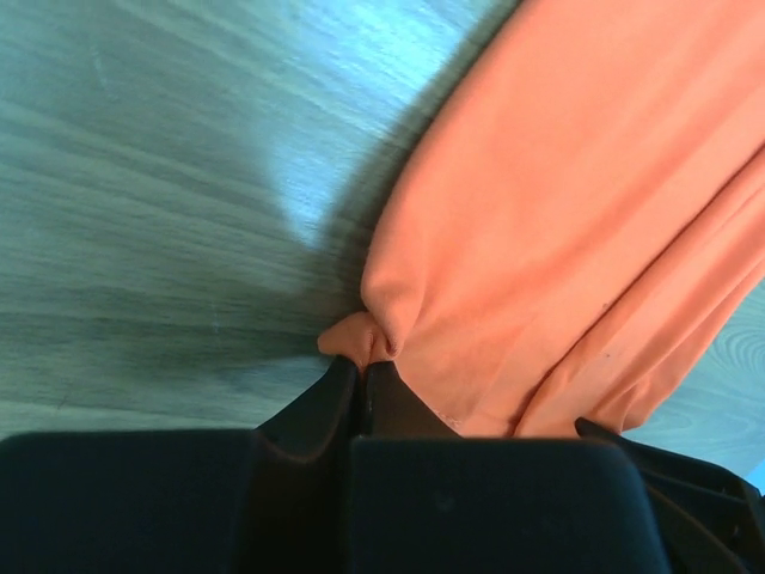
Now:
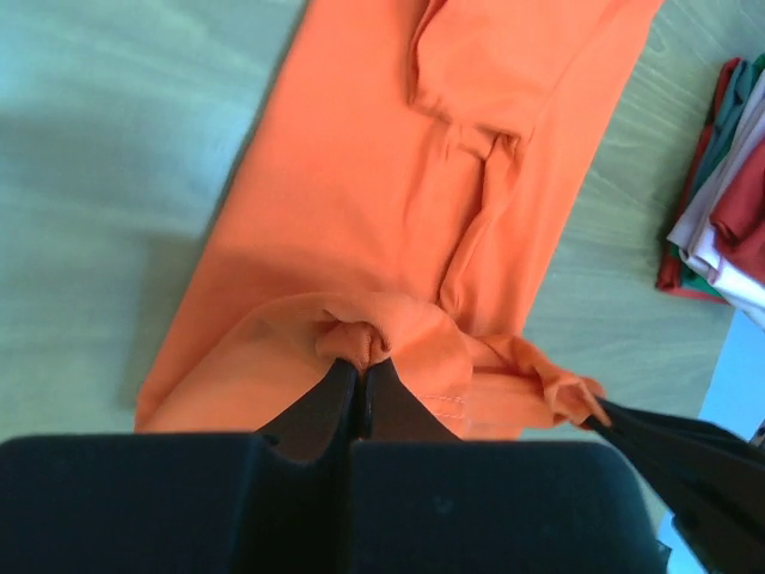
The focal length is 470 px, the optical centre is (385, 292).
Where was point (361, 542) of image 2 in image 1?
on the gripper
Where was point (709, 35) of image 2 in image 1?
out of view
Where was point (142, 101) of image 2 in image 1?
out of view
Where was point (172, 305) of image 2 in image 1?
out of view
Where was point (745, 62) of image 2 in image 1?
out of view
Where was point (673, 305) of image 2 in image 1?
out of view
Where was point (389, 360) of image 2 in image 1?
on the gripper
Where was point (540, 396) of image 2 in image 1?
out of view
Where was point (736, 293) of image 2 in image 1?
out of view
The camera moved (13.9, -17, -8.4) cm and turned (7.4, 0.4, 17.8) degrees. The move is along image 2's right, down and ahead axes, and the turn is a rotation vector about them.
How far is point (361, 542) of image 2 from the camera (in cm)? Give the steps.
Same point in image 1: it moves with the camera, so can't triangulate
Depth by eye ≈ 2.9 cm
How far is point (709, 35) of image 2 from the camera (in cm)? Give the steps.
Same point in image 1: out of view, so can't triangulate
Depth by eye ≈ 39.3 cm
